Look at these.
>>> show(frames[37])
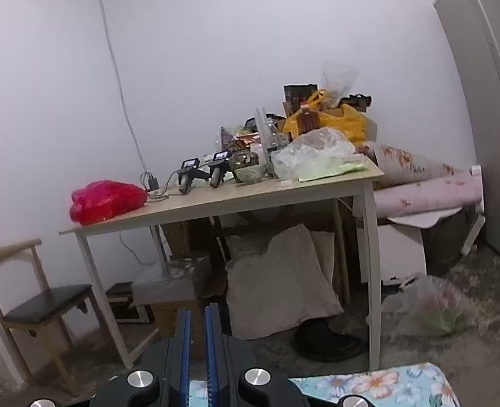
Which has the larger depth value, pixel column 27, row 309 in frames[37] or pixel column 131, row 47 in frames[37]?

Pixel column 131, row 47 in frames[37] is the farther one.

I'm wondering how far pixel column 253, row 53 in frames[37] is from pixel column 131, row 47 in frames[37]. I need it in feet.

approx 3.5 feet

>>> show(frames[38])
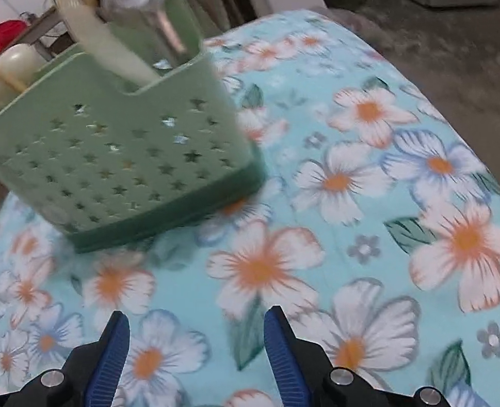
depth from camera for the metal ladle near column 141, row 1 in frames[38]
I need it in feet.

About 0.5 feet from the camera.

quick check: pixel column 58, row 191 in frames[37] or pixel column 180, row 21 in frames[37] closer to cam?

I'd say pixel column 58, row 191 in frames[37].

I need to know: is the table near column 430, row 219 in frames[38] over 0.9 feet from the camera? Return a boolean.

false

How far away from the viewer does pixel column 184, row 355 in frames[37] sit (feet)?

It's roughly 0.3 feet from the lens.

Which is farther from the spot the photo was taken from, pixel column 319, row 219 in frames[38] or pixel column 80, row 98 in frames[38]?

Pixel column 319, row 219 in frames[38], I'd say.

